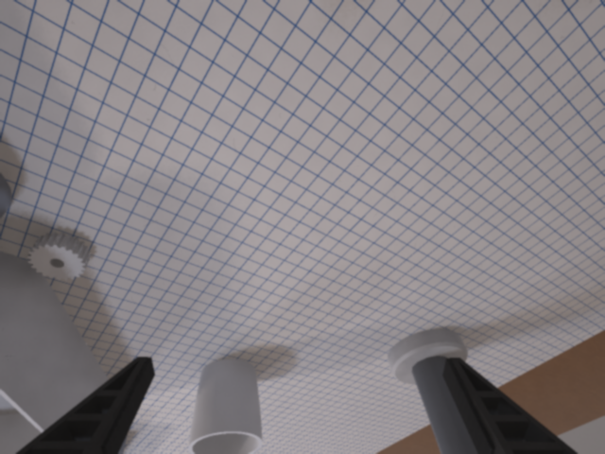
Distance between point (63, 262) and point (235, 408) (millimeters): 207 millimetres
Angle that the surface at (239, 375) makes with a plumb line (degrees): 6 deg
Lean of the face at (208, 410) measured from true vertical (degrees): 3 deg
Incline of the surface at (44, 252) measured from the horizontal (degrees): 0 deg
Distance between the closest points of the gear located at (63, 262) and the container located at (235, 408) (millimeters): 176 millimetres
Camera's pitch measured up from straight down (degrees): 41 deg
